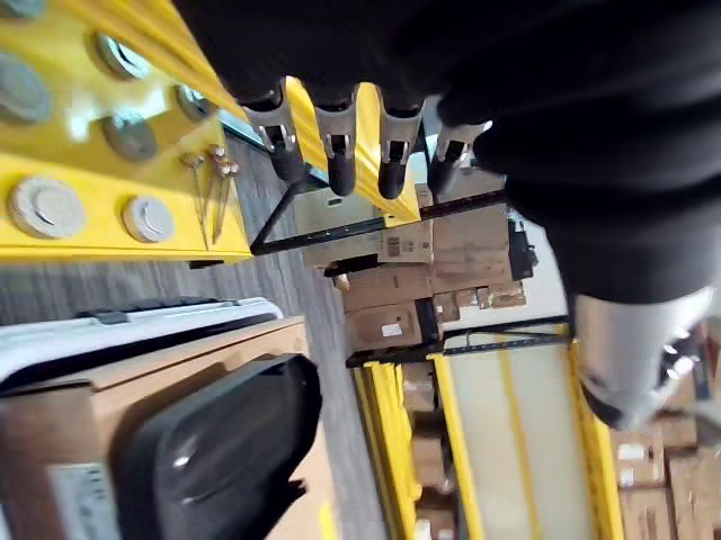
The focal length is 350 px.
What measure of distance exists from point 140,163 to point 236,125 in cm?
69.3

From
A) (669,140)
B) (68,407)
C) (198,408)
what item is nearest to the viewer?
(669,140)

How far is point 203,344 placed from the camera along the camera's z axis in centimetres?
33.7

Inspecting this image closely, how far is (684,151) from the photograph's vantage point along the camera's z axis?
4.3cm

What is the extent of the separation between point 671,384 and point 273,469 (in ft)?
1.237

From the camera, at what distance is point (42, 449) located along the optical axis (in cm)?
23.8

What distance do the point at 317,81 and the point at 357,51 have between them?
1.2 centimetres

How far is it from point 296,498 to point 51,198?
0.526m

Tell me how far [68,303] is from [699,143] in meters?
0.962

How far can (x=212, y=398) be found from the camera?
0.310m

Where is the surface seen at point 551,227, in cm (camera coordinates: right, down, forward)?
(4.6, -1.6, 8.8)

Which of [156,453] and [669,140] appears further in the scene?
[156,453]

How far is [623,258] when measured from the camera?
7.8 centimetres

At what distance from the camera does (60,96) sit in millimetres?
518

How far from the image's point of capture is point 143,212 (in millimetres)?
615

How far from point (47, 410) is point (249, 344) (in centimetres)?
18.8

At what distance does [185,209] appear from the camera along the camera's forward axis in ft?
2.341

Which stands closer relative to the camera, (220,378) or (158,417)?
(158,417)

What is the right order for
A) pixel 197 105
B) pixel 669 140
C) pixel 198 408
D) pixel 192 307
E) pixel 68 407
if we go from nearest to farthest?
pixel 669 140 < pixel 68 407 < pixel 198 408 < pixel 192 307 < pixel 197 105

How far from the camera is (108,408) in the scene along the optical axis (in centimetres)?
24.8

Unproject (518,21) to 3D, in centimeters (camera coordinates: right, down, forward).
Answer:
(1.7, -3.1, 4.0)

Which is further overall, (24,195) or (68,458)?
(24,195)

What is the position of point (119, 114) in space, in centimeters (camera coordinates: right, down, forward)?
(-43.1, -30.6, 60.6)
